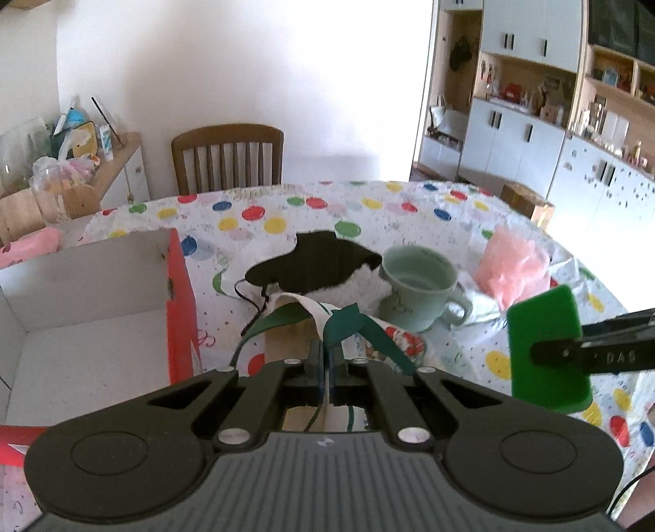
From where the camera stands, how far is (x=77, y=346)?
27.4 cm

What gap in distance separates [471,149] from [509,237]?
2.480m

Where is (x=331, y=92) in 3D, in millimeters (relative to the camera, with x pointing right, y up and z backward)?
(28, 765, -1140)

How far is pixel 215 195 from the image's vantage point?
0.596 meters

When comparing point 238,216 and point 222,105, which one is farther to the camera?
point 222,105

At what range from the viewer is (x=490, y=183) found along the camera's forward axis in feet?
7.401

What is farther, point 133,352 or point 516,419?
point 133,352

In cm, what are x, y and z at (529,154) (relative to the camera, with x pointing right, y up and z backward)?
(153.5, 88.9, -180.8)

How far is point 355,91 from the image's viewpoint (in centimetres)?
116.7

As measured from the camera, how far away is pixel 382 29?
1.008m

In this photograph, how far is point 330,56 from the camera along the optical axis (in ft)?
3.398

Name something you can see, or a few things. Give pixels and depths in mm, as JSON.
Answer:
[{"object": "red-sided open cardboard box", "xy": [102, 302], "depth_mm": 298}]

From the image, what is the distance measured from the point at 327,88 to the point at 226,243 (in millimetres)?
998

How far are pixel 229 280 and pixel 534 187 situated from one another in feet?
7.657

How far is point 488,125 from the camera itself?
2.092 metres

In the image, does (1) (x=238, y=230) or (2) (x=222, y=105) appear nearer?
(1) (x=238, y=230)

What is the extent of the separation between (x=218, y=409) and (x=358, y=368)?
5.0 centimetres

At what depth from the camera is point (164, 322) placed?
0.323 m
